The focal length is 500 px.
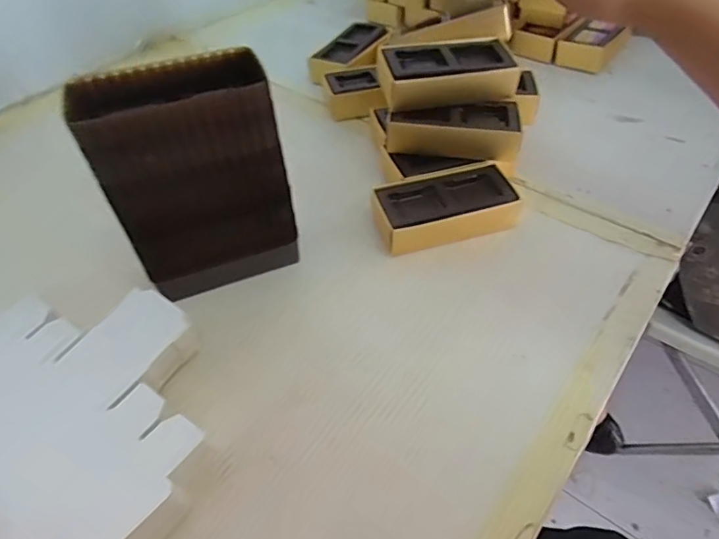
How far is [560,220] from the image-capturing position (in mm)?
439

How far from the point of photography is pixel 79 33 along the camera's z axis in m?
0.781

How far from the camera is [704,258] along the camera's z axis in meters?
0.668

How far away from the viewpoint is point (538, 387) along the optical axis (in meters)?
0.329

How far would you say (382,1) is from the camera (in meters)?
0.706

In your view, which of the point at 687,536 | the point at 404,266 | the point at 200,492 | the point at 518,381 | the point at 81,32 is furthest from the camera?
the point at 687,536

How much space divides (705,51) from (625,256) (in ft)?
0.522

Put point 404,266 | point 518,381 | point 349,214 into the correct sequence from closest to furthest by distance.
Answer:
point 518,381, point 404,266, point 349,214

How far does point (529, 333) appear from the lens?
35.7 cm

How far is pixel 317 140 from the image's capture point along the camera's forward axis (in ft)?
1.751

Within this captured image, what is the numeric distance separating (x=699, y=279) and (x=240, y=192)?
0.645 meters

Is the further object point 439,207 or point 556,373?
point 439,207

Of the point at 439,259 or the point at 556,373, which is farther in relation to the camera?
the point at 439,259

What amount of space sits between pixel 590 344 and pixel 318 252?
0.220 metres

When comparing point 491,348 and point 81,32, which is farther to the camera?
point 81,32

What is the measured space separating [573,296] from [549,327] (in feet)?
0.123

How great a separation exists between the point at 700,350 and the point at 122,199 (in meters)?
0.751

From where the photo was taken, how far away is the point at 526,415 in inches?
12.57

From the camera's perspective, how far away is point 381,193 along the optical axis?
42.7 centimetres

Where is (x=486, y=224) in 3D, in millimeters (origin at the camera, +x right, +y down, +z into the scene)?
(104, -37, 409)

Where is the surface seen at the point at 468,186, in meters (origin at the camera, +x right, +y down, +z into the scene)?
(0.094, -0.071, 0.429)

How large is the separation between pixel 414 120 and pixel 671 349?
0.556 meters

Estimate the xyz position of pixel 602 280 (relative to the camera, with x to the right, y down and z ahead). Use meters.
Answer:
(0.190, 0.008, 0.384)
